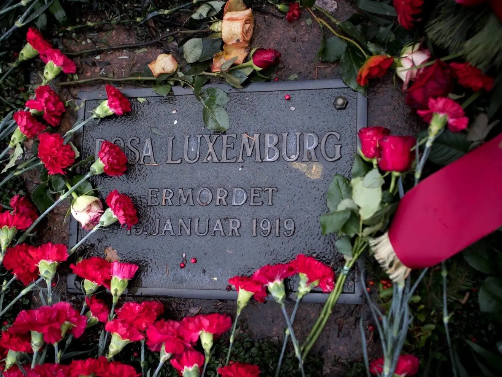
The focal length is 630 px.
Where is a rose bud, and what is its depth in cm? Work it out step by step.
Position in the image: (410, 62)
Opposite edges: (403, 88), (420, 44)
Apparent size = sqrt((420 - 403)**2 + (88 - 44)**2) = 47 px
Real size ~ 7.1 cm
Depth = focal length * real size / apparent size = 630 * 7.1 / 47 = 95.2 cm
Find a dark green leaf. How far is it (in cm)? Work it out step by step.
Position in the image: (351, 69)
Opposite edges: (347, 47), (356, 91)
Apparent size = sqrt((356 - 347)**2 + (91 - 47)**2) = 45 px
Real size ~ 6.9 cm
Depth = focal length * real size / apparent size = 630 * 6.9 / 45 = 96.6 cm
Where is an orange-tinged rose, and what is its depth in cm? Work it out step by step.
Position in the image: (237, 26)
Opposite edges: (223, 40), (252, 10)
Apparent size = sqrt((252 - 223)**2 + (40 - 10)**2) = 42 px
Real size ~ 6.9 cm
Depth = focal length * real size / apparent size = 630 * 6.9 / 42 = 103.5 cm
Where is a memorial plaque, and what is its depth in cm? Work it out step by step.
Position in the image: (224, 184)
Opposite edges: (71, 232), (365, 123)
Apparent size = sqrt((365 - 71)**2 + (232 - 123)**2) = 314 px
Real size ~ 51.3 cm
Depth = focal length * real size / apparent size = 630 * 51.3 / 314 = 102.9 cm
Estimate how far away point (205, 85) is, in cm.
106.8
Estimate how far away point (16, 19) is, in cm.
113.7
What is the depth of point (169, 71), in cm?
107.3
